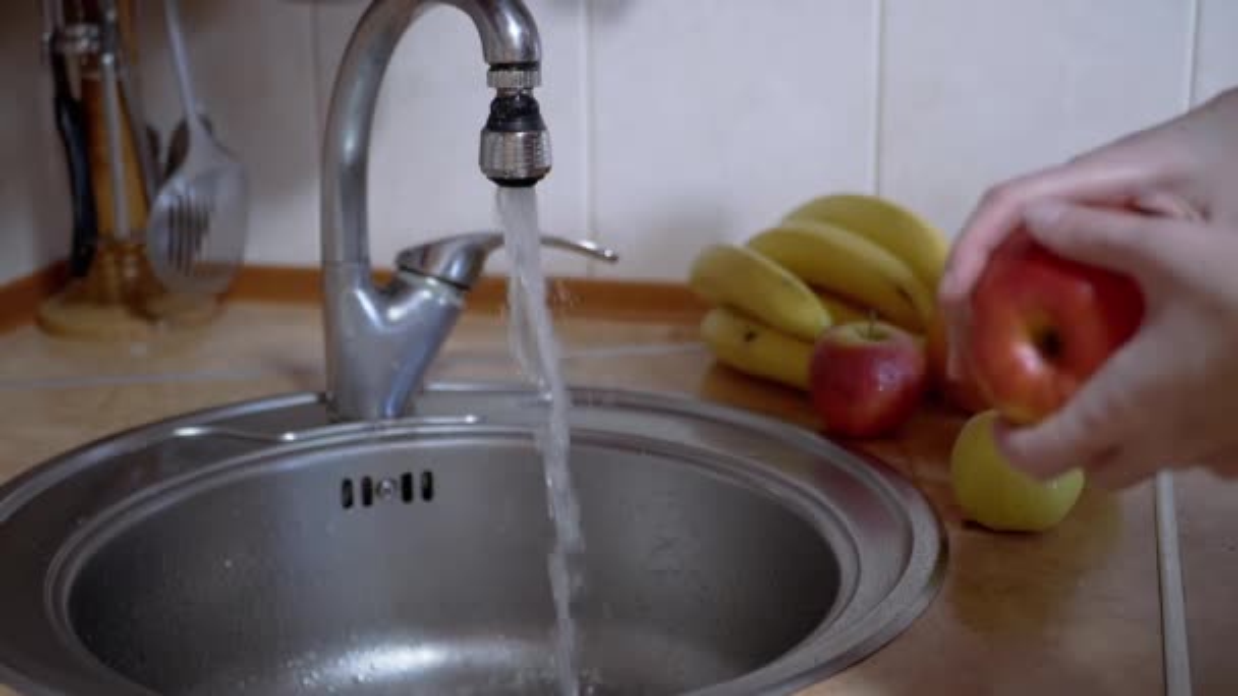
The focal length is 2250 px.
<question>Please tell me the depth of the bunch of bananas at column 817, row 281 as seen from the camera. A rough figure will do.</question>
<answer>1.4 m or so.</answer>
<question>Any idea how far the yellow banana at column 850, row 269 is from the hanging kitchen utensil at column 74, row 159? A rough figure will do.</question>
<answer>It comes to 0.5 m.</answer>
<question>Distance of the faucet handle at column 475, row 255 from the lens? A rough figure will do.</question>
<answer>Close to 1.3 m.</answer>
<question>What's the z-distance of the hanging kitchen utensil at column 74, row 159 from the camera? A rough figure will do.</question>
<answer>That's 1.4 m.</answer>
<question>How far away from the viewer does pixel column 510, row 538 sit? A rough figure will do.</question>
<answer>About 1.3 m from the camera.</answer>
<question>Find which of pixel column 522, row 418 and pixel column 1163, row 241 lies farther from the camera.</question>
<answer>pixel column 522, row 418</answer>
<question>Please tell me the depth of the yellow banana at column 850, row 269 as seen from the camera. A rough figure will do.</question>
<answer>Approximately 1.3 m.</answer>
